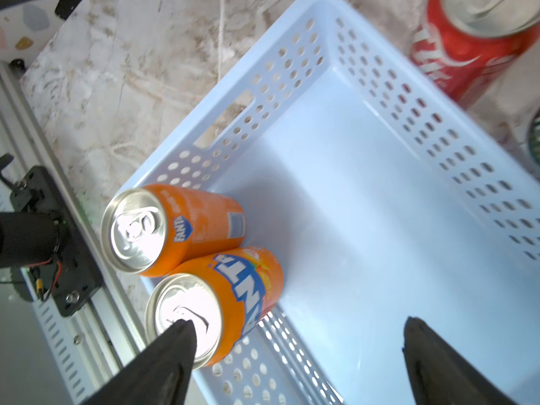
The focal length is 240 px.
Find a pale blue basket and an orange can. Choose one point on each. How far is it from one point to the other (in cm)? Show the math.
Pale blue basket: pixel (403, 222), depth: about 22.8 cm
Orange can: pixel (222, 290), depth: about 14.9 cm
Difference across the image: about 14.9 cm
Depth difference = 22.8 - 14.9 = 7.9 cm
Distance = sqrt(difference across the image^2 + depth difference^2) = sqrt(14.9^2 + 7.9^2) = 16.9 cm
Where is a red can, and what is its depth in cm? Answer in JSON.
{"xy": [485, 19], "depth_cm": 12.7}
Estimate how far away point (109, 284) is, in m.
0.309
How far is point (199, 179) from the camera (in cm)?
25.4
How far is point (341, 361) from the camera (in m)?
0.231
